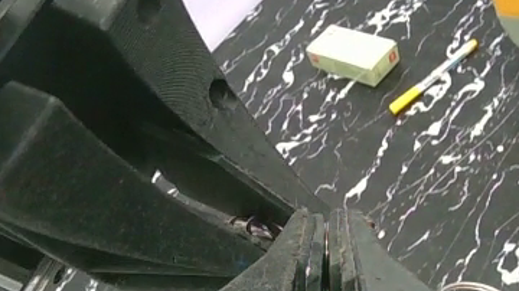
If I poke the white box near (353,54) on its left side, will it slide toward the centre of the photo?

no

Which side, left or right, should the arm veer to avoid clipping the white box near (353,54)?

left

